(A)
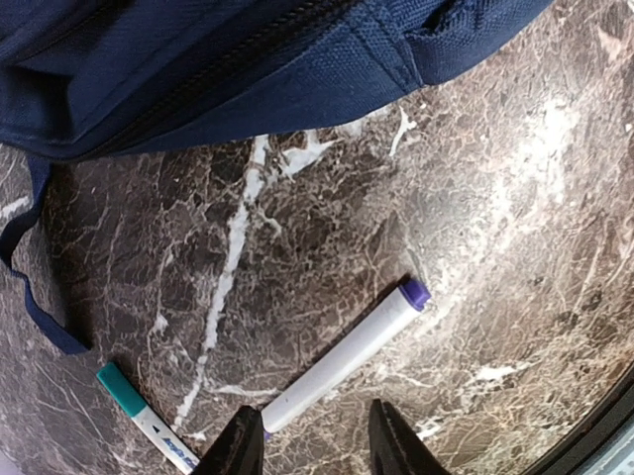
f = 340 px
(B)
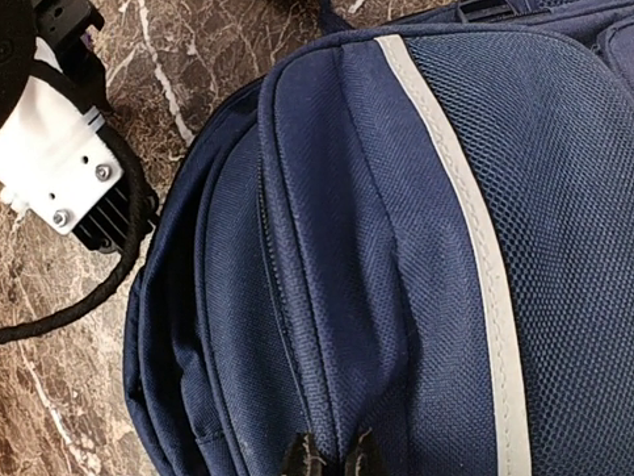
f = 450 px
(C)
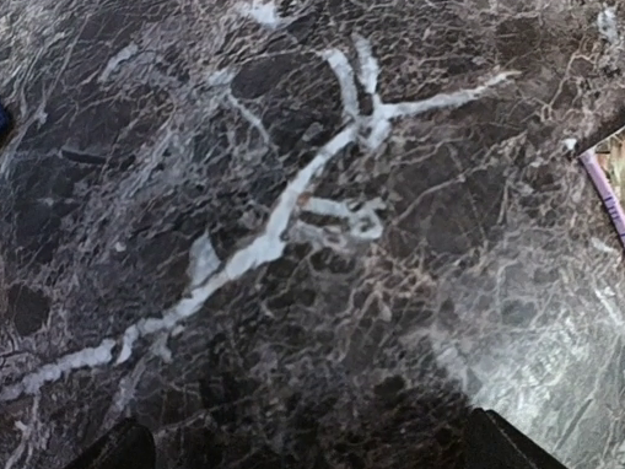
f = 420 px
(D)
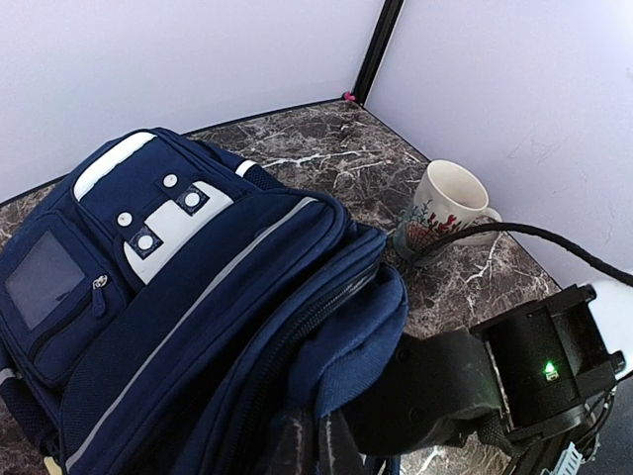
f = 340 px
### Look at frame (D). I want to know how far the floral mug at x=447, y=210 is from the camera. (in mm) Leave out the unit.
388

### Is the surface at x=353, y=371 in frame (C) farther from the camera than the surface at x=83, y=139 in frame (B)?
nope

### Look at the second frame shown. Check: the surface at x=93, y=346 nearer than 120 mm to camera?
nope

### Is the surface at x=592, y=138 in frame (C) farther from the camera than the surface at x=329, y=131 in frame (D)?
nope

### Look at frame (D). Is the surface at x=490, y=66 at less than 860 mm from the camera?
yep

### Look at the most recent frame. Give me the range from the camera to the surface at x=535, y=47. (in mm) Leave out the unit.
466

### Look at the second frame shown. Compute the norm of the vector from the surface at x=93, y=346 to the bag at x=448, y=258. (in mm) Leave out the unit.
219

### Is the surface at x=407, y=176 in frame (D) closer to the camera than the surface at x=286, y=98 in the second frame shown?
nope

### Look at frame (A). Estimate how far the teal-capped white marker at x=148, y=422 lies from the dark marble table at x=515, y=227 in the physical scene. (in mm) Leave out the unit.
197

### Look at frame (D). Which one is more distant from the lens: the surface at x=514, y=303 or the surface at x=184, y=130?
surface at x=184, y=130

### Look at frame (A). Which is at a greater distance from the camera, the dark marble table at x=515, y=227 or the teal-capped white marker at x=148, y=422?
teal-capped white marker

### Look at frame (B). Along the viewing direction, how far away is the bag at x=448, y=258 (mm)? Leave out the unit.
118

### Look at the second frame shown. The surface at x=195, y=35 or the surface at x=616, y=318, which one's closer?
surface at x=616, y=318

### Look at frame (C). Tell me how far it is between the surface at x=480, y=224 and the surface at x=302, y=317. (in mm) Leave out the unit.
52

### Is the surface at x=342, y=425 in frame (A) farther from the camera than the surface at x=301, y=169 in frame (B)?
yep

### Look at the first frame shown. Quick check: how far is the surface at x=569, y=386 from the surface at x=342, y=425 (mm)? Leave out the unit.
118

